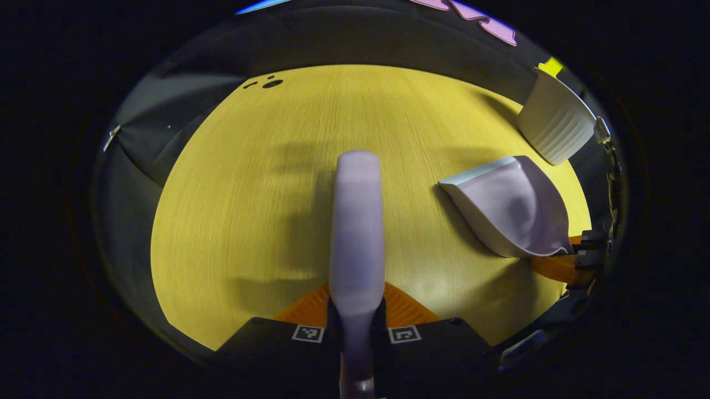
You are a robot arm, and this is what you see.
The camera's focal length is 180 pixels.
point (483,175) or the small broom located at (356,221) in front: The small broom located at (356,221).
line length point (415,196) to the small broom located at (356,221): 8.8 centimetres.
distance camera to point (415,196): 17.8 centimetres.
Euclidean distance point (478,141) to point (483,175): 8.2 centimetres.
point (478,141) camera distance: 21.8 centimetres.
depth to point (322,177): 18.5 centimetres.
depth of point (244,181): 18.2 centimetres.
distance between point (322,177) and point (341,244): 9.8 centimetres.
